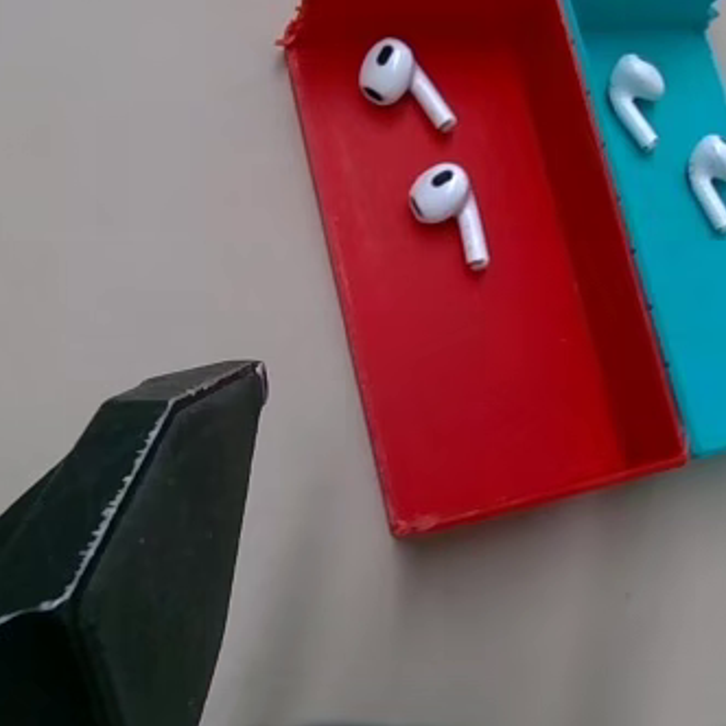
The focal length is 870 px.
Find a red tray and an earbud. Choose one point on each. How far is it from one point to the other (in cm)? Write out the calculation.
Red tray: at (512, 379), depth ≈ 23.8 cm
Earbud: at (390, 71), depth ≈ 23.7 cm
Difference across the image ≈ 9.1 cm
Depth difference = 23.8 - 23.7 = 0.1 cm
Distance = √(difference across the image² + depth difference²) = √(9.1² + 0.1²) = 9.1 cm
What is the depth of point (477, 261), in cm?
23.8
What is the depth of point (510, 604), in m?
0.22
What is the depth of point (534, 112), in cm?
25.8
